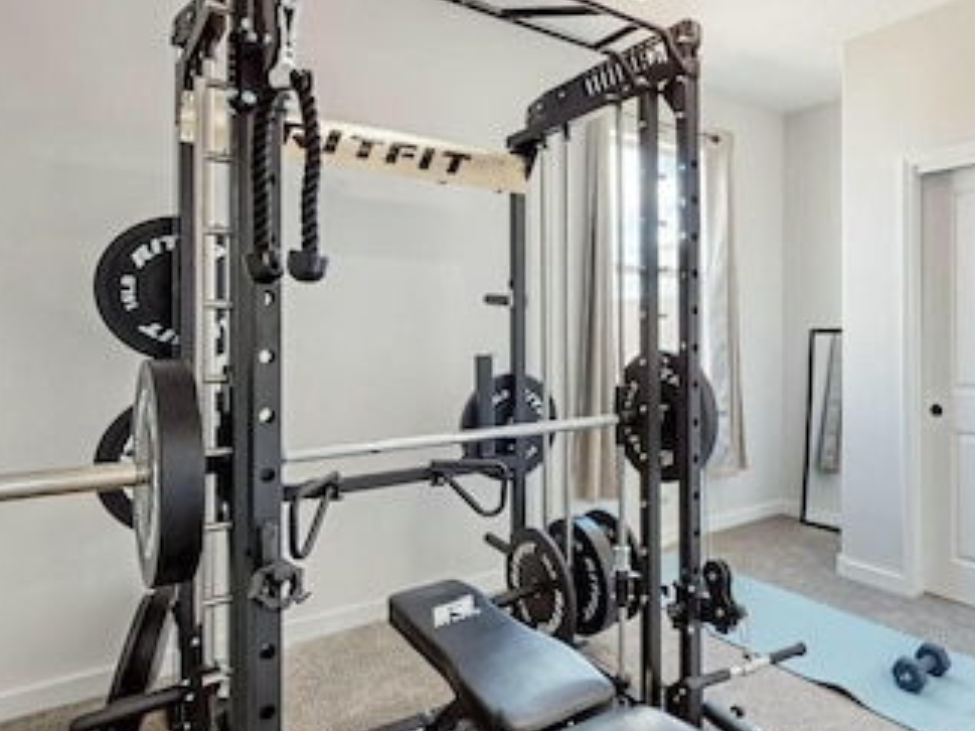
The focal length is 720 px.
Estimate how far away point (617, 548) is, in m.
2.201
